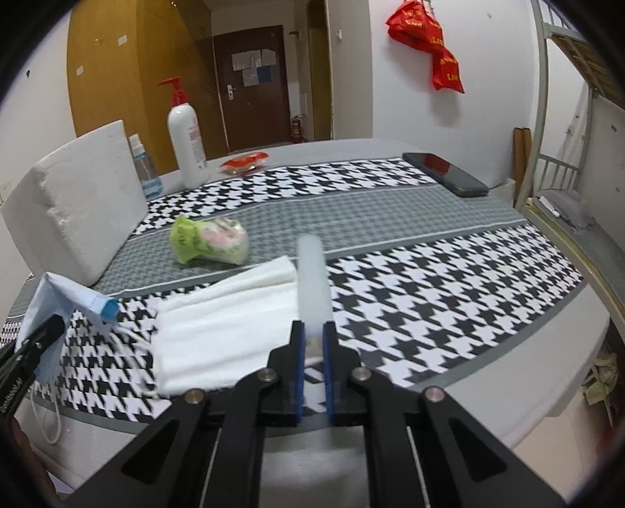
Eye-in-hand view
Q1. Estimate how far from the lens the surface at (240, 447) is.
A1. 0.045 m

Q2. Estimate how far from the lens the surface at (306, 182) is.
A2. 0.323 m

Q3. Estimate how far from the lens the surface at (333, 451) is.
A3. 0.093 m

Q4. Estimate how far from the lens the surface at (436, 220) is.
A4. 0.236 m

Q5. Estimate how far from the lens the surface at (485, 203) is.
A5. 0.269 m

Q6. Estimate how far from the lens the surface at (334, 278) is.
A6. 0.183 m

